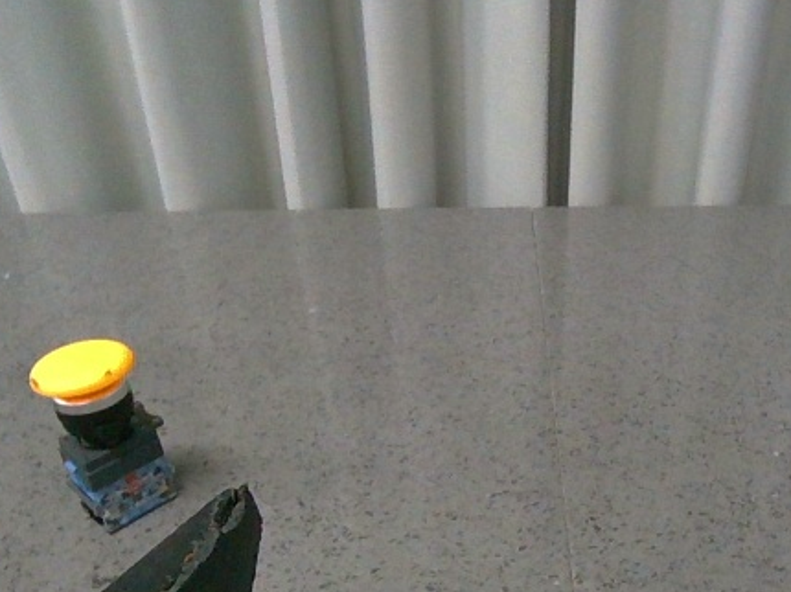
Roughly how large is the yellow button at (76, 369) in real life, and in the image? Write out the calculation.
Actual size ≈ 3.8 cm
Endpoints: (32, 369), (129, 369)
Apparent size = 129 − 32 = 97 px
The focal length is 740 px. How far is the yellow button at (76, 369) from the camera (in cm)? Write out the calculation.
Depth = focal length × actual size / apparent size = 740 × 3.8 / 97 = 29.0 cm
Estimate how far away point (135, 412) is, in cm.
30.9
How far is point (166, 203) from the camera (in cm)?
67.5
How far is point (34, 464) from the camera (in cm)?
35.3
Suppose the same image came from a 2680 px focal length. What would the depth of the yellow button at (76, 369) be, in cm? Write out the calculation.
Depth = focal length × actual size / apparent size = 2680 × 3.8 / 97 = 105.0 cm
